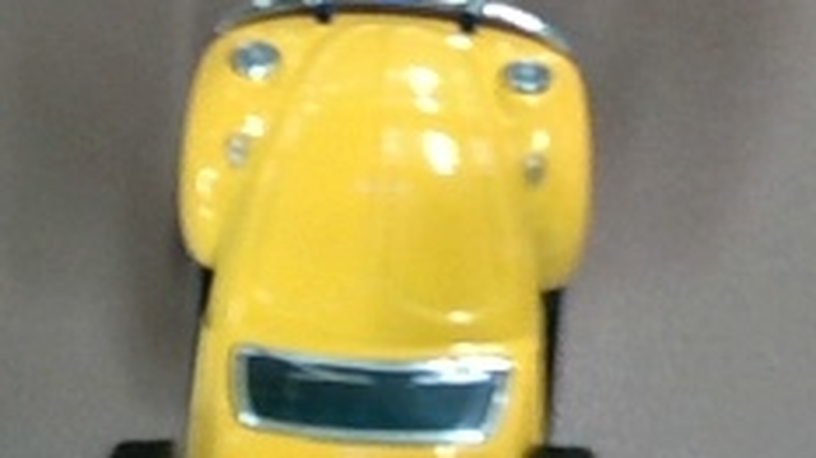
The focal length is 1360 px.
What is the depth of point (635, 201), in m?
0.173
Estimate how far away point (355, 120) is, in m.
0.148
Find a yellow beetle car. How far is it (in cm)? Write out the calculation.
Pixel: (386, 148)
Edges: (189, 418), (542, 425)
Apparent size = √((542 − 189)² + (425 − 418)²) = 353 px
Physical size ≈ 3.8 cm
Depth = focal length × physical size ÷ apparent size = 1360 × 3.8 ÷ 353 = 14.6 cm
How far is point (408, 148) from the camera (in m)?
0.147
